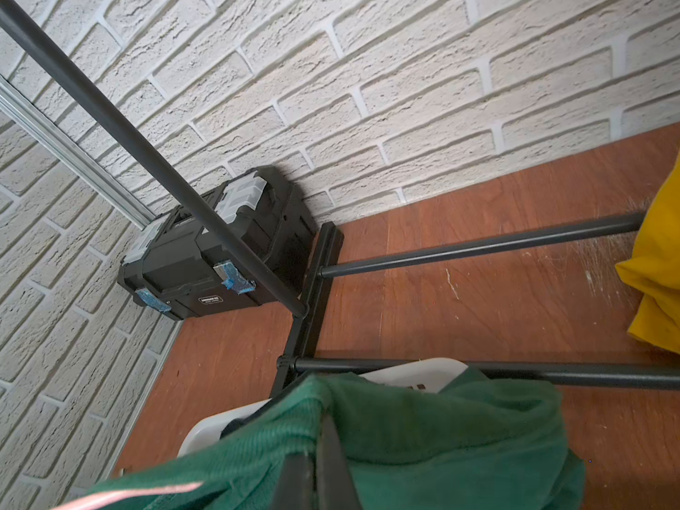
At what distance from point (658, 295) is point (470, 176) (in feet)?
1.017

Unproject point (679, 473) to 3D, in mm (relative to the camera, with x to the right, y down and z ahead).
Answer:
(257, 155, 258)

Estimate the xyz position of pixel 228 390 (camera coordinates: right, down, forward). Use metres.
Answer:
(-0.197, 0.219, 0.529)

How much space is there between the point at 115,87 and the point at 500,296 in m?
0.719

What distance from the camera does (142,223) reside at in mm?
771

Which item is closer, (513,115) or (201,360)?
(513,115)

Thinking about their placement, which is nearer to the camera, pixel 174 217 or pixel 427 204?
pixel 427 204

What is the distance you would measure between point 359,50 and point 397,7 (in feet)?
0.214

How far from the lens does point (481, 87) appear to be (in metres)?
0.458

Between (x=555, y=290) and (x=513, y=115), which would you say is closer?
(x=555, y=290)

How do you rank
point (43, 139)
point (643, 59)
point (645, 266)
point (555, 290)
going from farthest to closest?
point (43, 139)
point (643, 59)
point (555, 290)
point (645, 266)

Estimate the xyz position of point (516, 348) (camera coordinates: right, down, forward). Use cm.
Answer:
(19.3, 9.6, 36.0)

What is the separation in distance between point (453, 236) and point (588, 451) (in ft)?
0.940

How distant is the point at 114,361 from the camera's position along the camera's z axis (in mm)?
669

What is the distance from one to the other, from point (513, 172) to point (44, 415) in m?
0.933

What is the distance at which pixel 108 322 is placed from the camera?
0.673 m

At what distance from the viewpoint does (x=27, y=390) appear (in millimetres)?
532

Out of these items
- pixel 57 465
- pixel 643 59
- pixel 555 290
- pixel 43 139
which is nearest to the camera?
pixel 555 290

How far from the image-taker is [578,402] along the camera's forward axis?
31.0 centimetres

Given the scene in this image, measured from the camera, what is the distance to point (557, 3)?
0.388m

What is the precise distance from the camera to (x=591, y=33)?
40.4 centimetres

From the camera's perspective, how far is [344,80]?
1.548 feet

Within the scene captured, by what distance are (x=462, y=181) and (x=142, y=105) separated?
0.606 m
